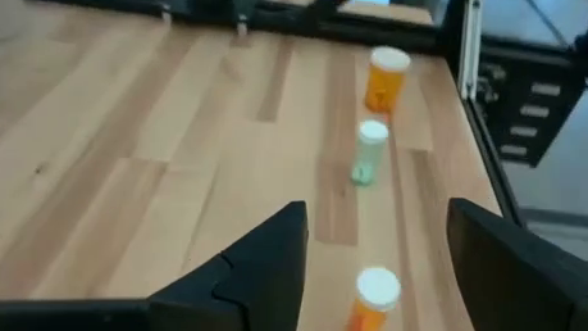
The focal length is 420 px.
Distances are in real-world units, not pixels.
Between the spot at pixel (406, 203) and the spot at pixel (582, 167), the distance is 1902 mm.
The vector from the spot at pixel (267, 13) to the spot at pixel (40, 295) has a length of 466 mm.
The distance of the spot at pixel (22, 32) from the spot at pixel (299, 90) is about 362 mm.
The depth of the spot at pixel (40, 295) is 300 mm.
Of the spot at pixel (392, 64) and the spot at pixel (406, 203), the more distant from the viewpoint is the spot at pixel (392, 64).
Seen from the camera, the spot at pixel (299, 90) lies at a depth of 513 mm.
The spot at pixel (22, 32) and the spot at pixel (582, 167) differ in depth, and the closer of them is the spot at pixel (22, 32).
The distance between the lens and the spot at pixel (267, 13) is 619 mm.
